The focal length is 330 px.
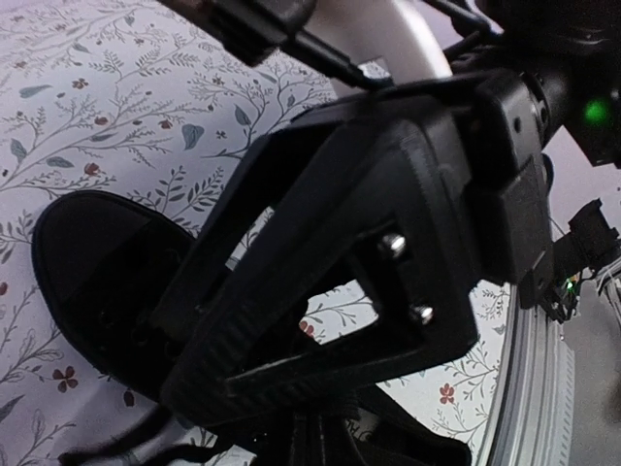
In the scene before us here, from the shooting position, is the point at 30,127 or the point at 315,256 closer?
the point at 315,256

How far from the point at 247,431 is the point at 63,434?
97 millimetres

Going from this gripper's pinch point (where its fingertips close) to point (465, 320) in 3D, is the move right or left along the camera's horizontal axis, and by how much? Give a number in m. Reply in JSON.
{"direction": "right", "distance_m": 0.038}

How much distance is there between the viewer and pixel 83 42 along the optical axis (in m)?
0.264

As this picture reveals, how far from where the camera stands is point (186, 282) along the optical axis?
108mm

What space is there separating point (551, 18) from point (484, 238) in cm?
8.8

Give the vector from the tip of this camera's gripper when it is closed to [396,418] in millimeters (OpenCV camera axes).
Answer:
(46, 47, 55)

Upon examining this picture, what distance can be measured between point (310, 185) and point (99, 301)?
0.113 metres

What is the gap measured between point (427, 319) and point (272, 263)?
38 mm

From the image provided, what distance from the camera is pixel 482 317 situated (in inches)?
11.61

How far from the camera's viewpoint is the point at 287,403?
0.246 ft

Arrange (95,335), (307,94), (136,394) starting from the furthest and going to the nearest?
(307,94) → (136,394) → (95,335)

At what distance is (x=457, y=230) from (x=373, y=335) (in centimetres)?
3.5

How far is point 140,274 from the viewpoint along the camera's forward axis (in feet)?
0.442

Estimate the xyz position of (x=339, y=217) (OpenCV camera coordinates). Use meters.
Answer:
(0.006, -0.002, 0.058)

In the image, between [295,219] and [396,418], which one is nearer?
[295,219]

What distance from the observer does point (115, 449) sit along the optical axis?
0.120 metres

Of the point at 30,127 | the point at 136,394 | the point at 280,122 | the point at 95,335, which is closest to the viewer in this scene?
the point at 95,335

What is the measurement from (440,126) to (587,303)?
0.667 meters

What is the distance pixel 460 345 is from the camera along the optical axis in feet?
0.245

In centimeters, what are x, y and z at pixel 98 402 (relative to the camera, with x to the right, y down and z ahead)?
(-10.6, 8.8, 12.9)

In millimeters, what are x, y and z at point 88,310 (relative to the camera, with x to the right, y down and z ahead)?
(-95, 35, 119)

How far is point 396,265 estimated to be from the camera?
0.065 meters

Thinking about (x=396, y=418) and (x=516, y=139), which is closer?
(x=516, y=139)

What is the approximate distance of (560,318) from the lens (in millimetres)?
360

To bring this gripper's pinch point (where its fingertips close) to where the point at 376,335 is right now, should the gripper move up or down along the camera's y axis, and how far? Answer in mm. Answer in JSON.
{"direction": "up", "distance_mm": 25}

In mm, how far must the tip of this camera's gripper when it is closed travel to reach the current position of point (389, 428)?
83
